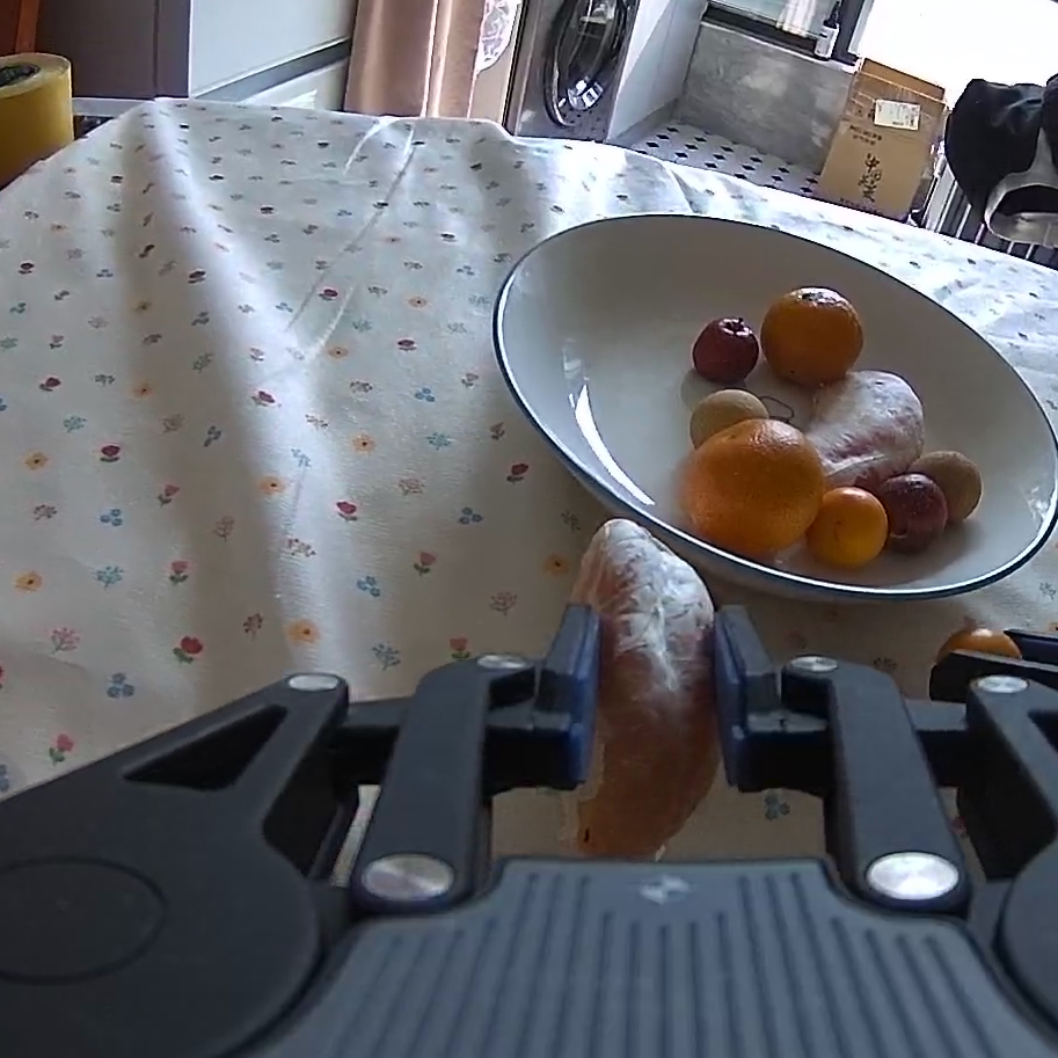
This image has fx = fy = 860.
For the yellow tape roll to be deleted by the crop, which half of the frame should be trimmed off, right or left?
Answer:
left
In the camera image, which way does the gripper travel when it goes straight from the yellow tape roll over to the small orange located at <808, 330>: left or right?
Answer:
right
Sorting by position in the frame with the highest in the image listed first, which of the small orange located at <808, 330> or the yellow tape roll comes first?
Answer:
the yellow tape roll
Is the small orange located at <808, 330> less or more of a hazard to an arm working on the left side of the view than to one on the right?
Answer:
less
